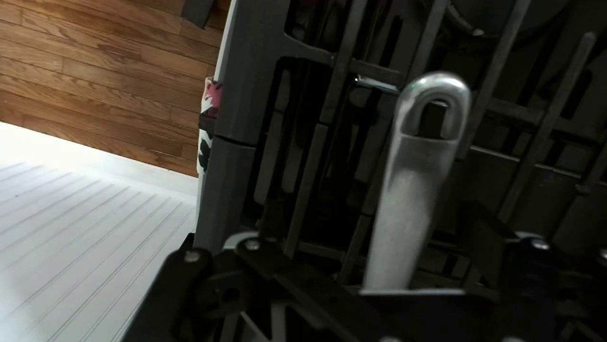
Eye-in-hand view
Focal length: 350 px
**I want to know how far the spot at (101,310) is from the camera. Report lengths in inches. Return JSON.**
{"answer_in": 25.9}

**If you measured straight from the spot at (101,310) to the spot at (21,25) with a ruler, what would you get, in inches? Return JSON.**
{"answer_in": 41.6}

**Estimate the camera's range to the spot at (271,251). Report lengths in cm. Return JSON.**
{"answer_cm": 11.4}

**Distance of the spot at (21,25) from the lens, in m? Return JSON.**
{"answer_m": 1.156}

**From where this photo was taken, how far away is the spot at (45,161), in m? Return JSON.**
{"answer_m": 1.115}

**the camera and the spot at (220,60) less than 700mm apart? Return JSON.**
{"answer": true}

